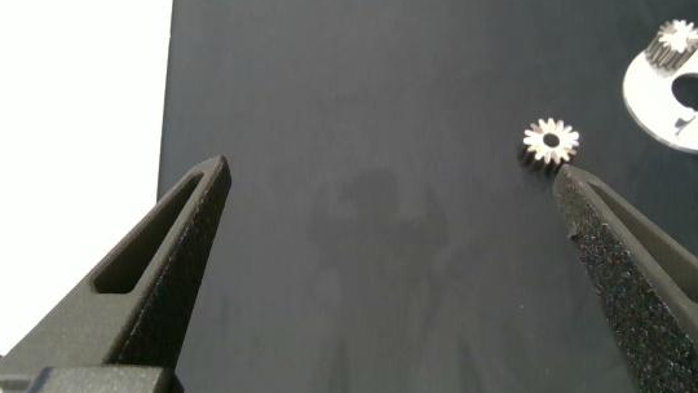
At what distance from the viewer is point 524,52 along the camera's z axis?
474 millimetres

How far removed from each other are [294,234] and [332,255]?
46 millimetres

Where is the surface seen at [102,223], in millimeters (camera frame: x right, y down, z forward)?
(-268, 29, 461)

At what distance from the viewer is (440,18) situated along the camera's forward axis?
50.9 centimetres

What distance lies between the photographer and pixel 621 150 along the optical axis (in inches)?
16.33

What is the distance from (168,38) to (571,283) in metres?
0.556

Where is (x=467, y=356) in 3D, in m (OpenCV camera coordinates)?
(0.103, 0.139, 0.364)

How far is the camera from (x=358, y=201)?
17.02 inches

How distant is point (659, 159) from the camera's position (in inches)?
15.98

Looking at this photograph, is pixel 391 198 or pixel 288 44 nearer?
pixel 391 198

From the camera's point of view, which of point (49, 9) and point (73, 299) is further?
point (49, 9)

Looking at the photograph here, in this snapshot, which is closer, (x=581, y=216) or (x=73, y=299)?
(x=73, y=299)

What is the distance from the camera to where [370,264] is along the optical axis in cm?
40.6

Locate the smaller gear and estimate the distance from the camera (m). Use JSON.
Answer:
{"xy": [551, 142], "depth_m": 0.406}

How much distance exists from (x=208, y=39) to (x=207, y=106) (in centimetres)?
10.6

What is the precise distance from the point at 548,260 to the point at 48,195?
54.3cm

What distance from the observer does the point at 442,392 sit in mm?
357

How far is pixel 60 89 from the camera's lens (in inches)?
21.48
